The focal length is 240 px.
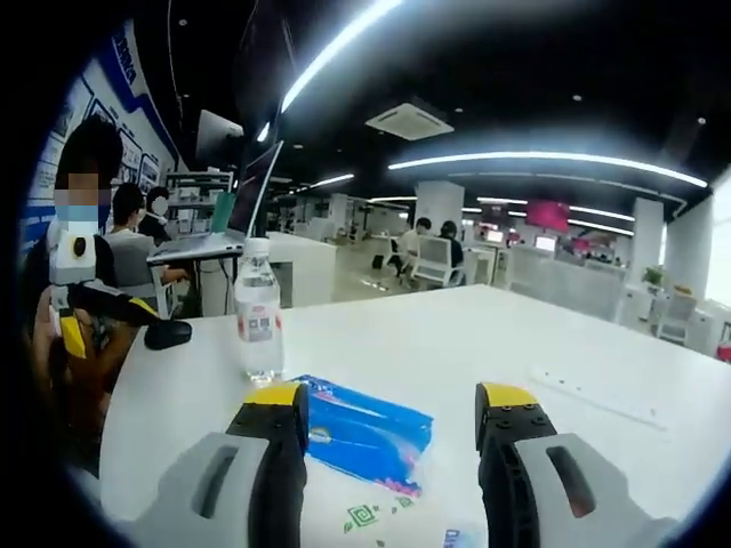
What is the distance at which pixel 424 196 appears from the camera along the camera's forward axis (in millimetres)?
5142

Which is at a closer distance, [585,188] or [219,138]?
[219,138]

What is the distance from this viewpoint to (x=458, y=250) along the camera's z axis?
9.531 feet

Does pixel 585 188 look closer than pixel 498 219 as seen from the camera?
No

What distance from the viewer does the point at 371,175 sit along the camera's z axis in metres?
5.11

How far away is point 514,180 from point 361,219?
3598mm

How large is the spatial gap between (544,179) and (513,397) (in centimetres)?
572.4

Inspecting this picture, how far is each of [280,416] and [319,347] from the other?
32.5cm

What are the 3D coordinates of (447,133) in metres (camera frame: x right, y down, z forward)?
(0.924, -2.325, 3.301)

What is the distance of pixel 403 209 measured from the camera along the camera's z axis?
5303 mm

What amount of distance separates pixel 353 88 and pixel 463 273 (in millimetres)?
2811

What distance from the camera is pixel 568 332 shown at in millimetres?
514

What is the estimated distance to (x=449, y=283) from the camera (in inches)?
114.78

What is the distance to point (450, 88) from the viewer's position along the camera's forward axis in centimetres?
211.7

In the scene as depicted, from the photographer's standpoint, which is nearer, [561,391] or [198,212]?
[561,391]

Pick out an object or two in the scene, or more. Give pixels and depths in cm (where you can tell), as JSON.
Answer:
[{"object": "thin white strip", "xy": [600, 394]}, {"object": "laptop", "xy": [209, 239]}, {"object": "black mouse", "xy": [168, 333]}, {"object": "tissue pack", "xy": [366, 432], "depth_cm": 16.0}, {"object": "bottle", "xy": [258, 325], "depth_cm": 24.0}]

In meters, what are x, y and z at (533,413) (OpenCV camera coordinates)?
(0.054, 0.050, 0.068)

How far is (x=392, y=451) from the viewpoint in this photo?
0.14 metres
